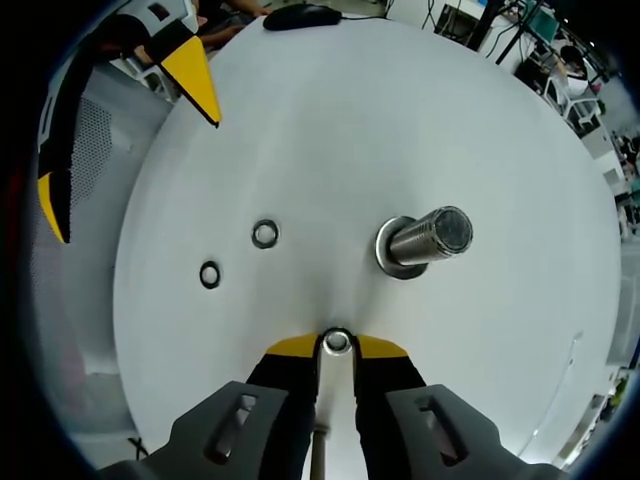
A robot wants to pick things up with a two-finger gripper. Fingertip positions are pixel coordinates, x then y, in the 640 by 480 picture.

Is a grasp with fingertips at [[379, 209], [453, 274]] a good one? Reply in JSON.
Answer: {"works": true}

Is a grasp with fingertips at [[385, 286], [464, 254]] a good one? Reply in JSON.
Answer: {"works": true}

